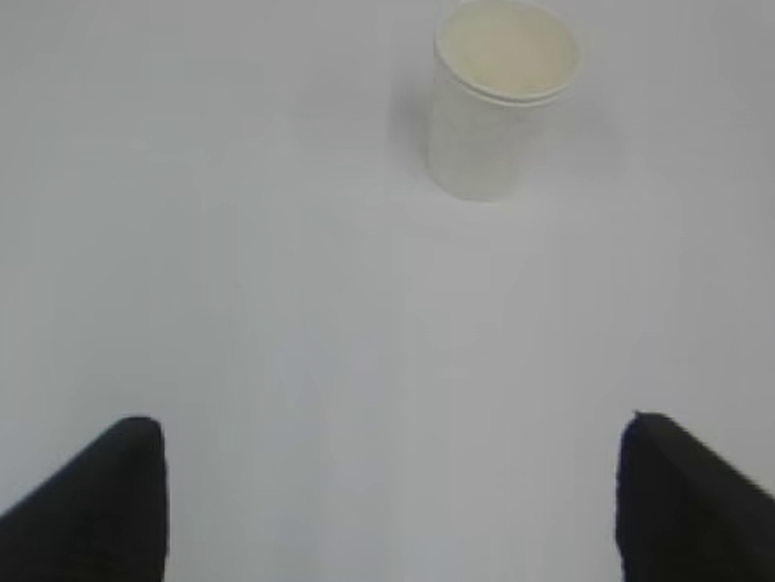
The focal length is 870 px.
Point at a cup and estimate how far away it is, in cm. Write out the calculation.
Location: (505, 50)
Edges: (433, 95), (550, 103)
Span in the image = √((550 − 433)² + (103 − 95)²) = 117 px
Actual span ≈ 5.7 cm
Distance = focal length × actual span / span in the image = 870 × 5.7 / 117 = 42.4 cm
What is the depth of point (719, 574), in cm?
8.8
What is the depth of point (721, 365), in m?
0.42
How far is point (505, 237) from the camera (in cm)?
45.6
